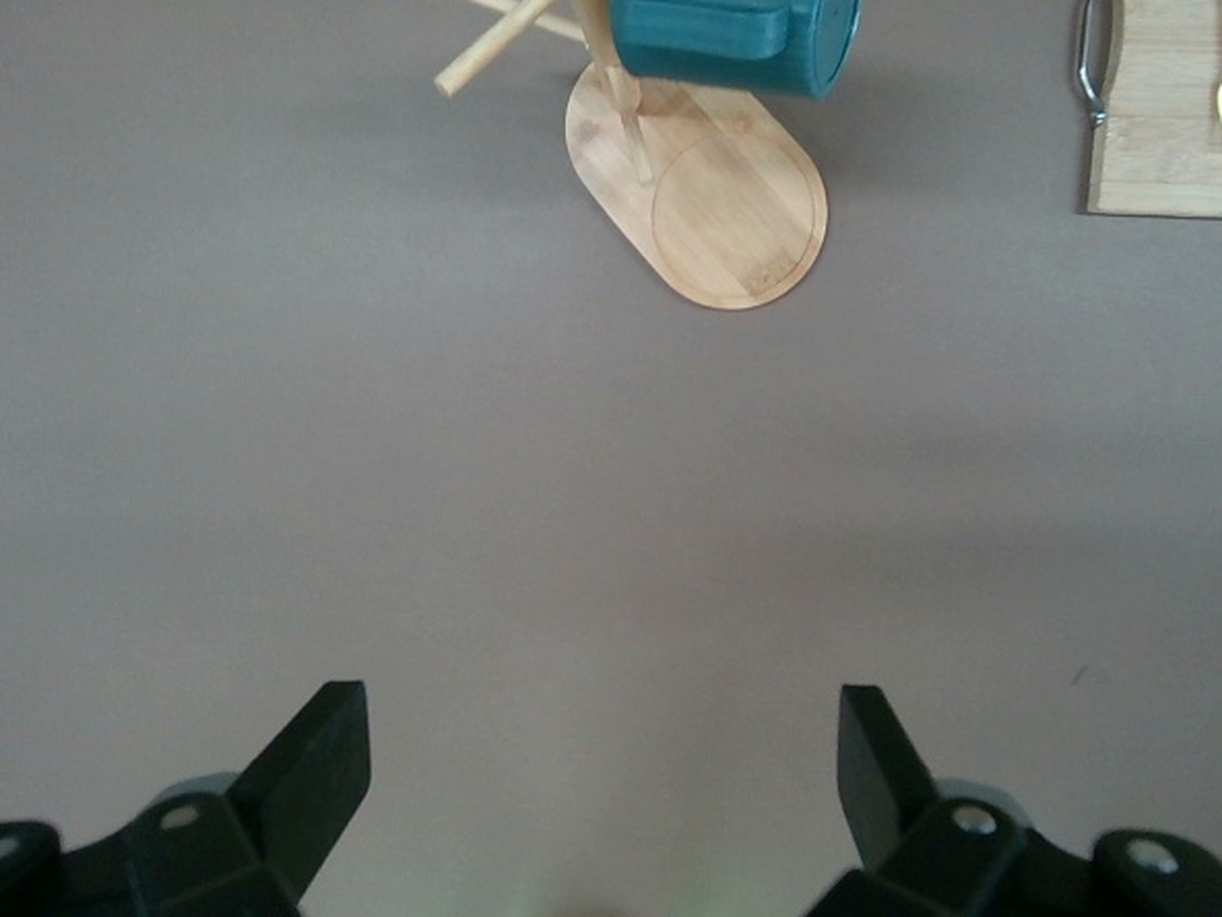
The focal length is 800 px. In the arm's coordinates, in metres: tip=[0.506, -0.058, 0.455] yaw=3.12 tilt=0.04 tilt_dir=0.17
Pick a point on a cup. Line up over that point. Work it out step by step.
Cup: at (733, 15)
Spot straight below the gripper: (663, 452)
Gap right in the image: about 0.040 m
Gap up in the image: about 0.219 m
Image right, in the arm's axes = (cos(yaw), sin(yaw)) = (cos(3.12), sin(3.12)) = (-1.000, 0.022)
Image up, in the arm's axes = (-sin(yaw), cos(yaw)) = (-0.022, -1.000)
Move = gap right * image right + gap up * image up = 0.040 * (-1.000, 0.022) + 0.219 * (-0.022, -1.000) = (-0.045, -0.218) m
New position = tip + move = (0.506, -0.058) + (-0.045, -0.218) = (0.461, -0.276) m
Length of the move = sqrt((-0.045)^2 + (-0.218)^2) = 0.223 m
Lined up before moving (within 0.02 m)? 0.223 >= 0.02, so no
